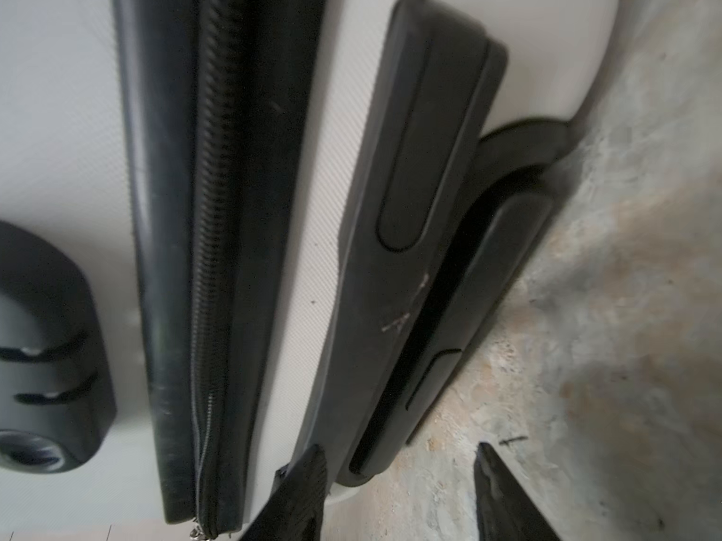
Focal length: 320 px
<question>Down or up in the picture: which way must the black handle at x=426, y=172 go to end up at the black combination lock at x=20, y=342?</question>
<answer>down</answer>
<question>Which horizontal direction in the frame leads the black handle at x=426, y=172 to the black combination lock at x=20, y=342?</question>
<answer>left</answer>
